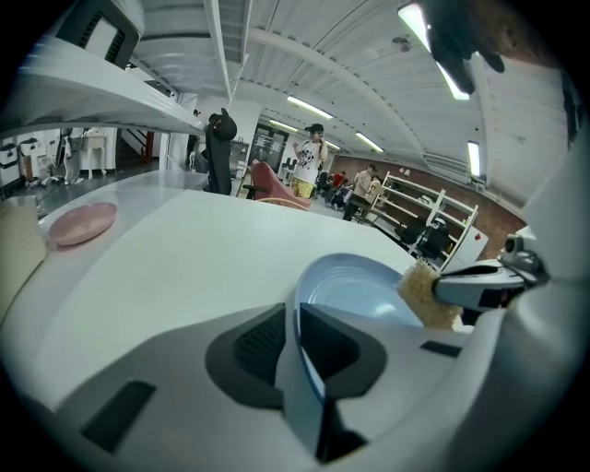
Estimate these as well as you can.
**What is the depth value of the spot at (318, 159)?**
1.83 m

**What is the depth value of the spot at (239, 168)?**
4.05 m

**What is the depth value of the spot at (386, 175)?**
4.04 m

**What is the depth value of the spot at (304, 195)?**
2.11 m

